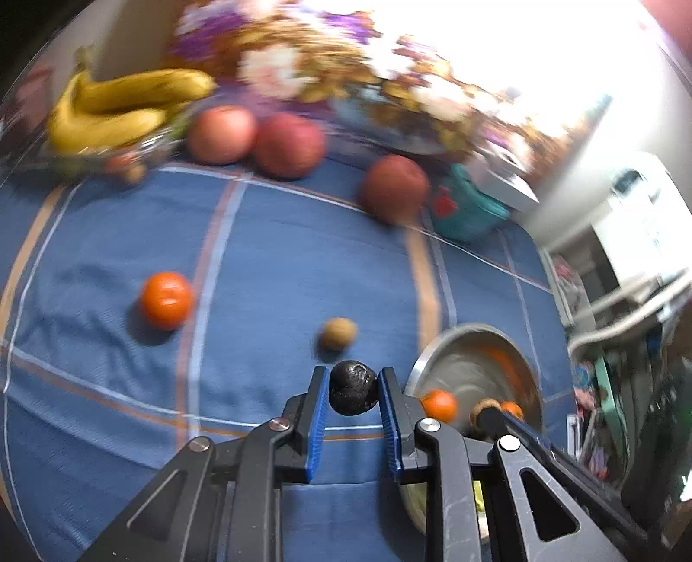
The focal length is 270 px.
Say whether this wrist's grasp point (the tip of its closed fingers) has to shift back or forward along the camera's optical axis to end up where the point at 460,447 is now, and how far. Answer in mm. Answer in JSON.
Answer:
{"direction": "back", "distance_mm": 65}

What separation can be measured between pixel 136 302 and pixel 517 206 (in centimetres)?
43.2

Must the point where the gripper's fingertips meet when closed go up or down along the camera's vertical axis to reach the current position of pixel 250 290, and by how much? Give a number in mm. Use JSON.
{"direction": "up", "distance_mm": 45}

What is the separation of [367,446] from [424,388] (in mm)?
77

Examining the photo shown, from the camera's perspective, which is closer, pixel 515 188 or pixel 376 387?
pixel 376 387

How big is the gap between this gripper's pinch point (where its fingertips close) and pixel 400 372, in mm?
104

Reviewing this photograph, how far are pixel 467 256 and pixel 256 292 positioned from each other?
0.283m

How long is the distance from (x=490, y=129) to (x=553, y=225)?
0.394 metres

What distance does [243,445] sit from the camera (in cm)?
6.8

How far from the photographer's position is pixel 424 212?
0.344 meters

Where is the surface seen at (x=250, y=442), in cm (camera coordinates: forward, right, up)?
(6.8, -3.0, -4.2)

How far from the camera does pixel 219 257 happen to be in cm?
19.4

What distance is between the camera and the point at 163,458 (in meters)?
0.120

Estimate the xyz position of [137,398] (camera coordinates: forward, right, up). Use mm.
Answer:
(128, -144, -64)

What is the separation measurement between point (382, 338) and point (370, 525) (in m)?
0.161

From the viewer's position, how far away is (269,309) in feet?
0.647

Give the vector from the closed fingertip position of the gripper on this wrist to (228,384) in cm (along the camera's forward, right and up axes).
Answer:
(3.3, -8.3, -2.1)

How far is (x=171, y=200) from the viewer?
0.628 ft

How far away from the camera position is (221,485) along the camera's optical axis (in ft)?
0.199

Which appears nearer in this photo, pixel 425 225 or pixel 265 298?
pixel 265 298

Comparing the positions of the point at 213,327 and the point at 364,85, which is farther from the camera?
the point at 364,85

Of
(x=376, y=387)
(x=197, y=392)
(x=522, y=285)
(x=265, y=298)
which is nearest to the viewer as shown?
(x=376, y=387)

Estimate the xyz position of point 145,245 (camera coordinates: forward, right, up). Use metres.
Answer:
(0.168, -0.169, 0.048)

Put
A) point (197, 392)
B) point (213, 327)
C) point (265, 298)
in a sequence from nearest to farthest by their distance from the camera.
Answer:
point (197, 392)
point (213, 327)
point (265, 298)

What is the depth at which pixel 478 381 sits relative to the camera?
262 millimetres

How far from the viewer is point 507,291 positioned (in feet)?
1.186

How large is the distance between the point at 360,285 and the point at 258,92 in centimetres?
25.4
